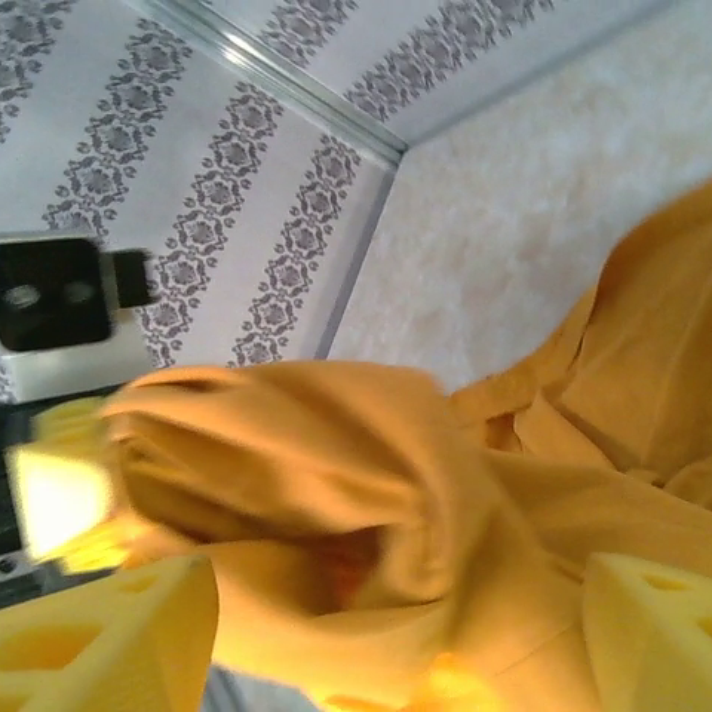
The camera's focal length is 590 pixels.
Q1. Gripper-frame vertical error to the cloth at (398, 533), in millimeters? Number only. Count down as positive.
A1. 26

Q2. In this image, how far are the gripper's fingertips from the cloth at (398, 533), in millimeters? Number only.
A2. 47

